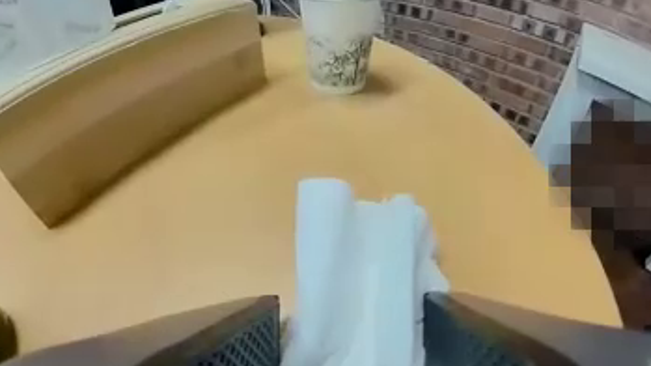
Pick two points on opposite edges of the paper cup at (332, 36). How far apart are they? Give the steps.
True span ≈ 5.9 cm
Edges: (306, 36), (375, 36)
Span in pixels = 375 - 306 = 69 px
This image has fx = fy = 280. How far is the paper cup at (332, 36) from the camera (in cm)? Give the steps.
Distance from the camera = focal length * true span / span in pixels = 280 * 5.9 / 69 = 23.9 cm
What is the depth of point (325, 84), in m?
0.255
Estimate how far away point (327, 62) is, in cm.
23.8
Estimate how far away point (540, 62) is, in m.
0.917
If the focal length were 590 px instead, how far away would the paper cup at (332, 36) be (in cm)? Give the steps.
Distance from the camera = focal length * true span / span in pixels = 590 * 5.9 / 69 = 50.4 cm
